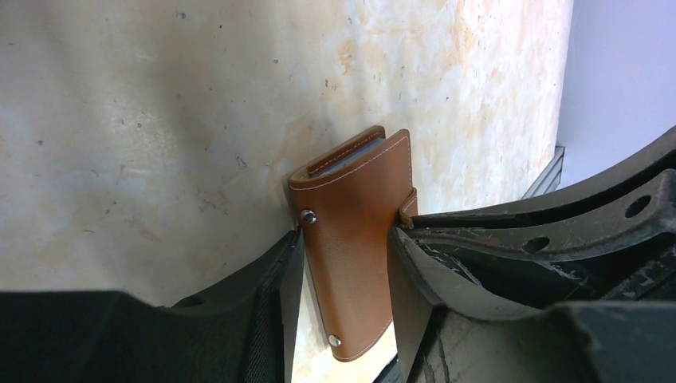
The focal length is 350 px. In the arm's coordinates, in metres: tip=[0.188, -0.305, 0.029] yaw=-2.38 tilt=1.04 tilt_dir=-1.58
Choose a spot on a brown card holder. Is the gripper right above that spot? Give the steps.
Brown card holder: pixel (358, 199)
Spot straight below the gripper: (336, 234)
Error right in the image ≈ 0.012 m
Error up in the image ≈ 0.015 m
Image right, in the arm's axes = (cos(yaw), sin(yaw)) = (cos(-2.38), sin(-2.38)) = (-0.724, -0.690)
Image up, in the arm's axes = (-sin(yaw), cos(yaw)) = (0.690, -0.724)
Move = error right · image right + error up · image up = 0.012 · (-0.724, -0.690) + 0.015 · (0.690, -0.724) = (0.002, -0.019) m
New position = tip + move = (0.188, -0.305) + (0.002, -0.019) = (0.190, -0.324) m
Distance to move = √(0.002² + (-0.019)²) = 0.019 m
Lined up (within 0.02 m)? 0.019 < 0.02, so yes
